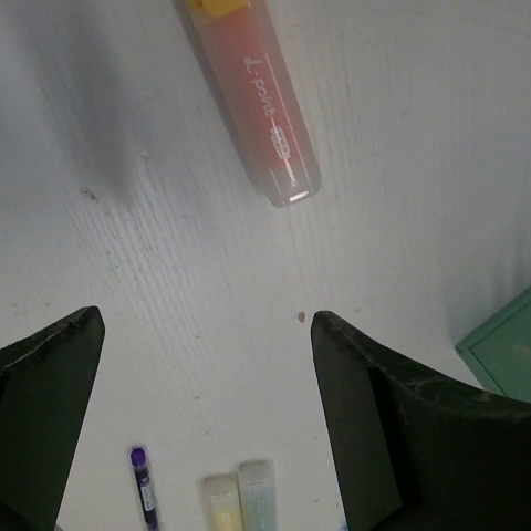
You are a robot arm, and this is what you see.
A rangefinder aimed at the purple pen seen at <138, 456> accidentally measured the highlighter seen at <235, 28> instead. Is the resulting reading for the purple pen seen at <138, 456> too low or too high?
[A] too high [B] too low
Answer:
B
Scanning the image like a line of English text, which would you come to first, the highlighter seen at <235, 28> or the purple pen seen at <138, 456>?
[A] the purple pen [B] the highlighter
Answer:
A
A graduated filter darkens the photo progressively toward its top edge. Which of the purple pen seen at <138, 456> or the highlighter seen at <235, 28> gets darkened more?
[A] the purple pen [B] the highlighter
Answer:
B
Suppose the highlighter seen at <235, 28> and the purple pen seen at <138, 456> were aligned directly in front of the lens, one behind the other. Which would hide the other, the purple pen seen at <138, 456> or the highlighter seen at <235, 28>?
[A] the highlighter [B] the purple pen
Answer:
A
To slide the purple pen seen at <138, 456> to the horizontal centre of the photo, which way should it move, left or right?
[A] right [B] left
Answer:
A
